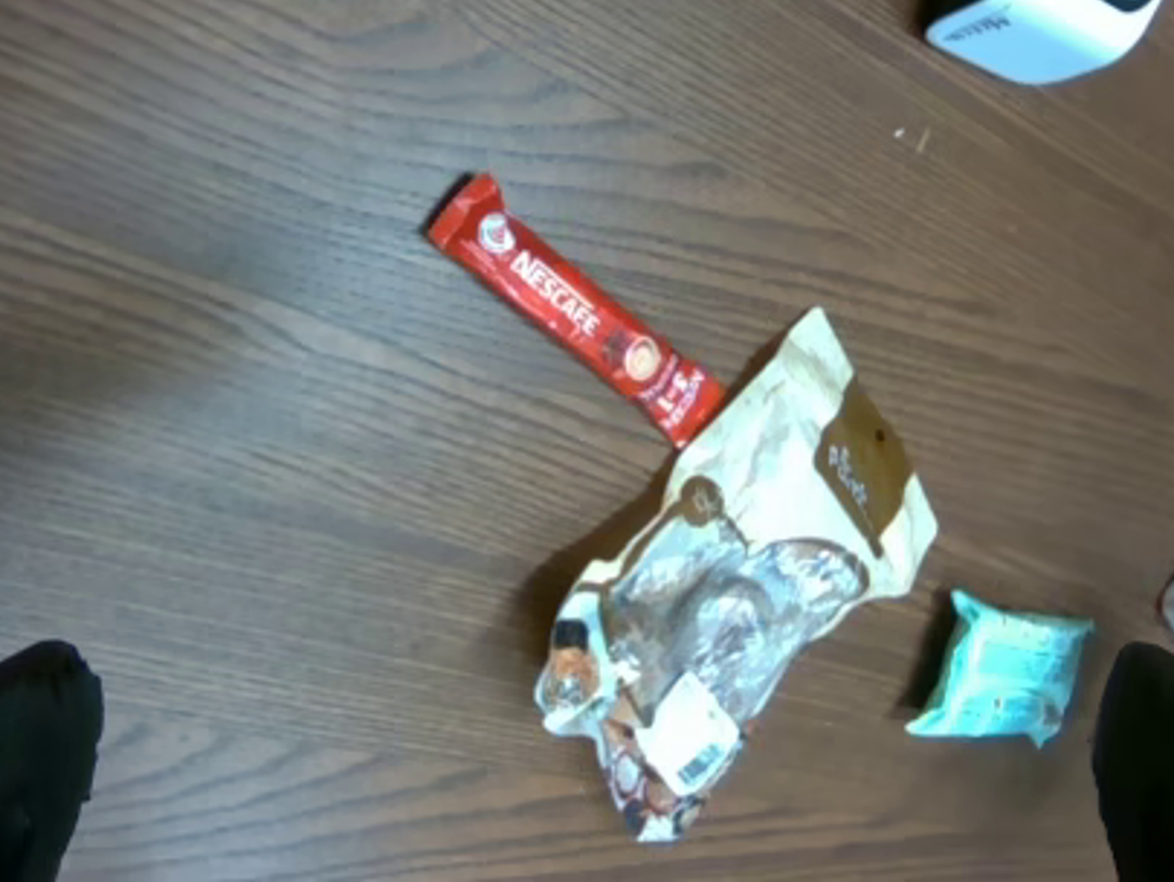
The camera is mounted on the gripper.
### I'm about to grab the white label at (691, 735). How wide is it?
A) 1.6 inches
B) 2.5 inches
A) 1.6 inches

